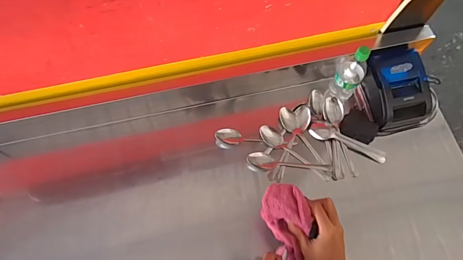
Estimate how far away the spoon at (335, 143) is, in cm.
72.3
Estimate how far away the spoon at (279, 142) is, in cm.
70.4
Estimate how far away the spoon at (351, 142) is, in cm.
72.5
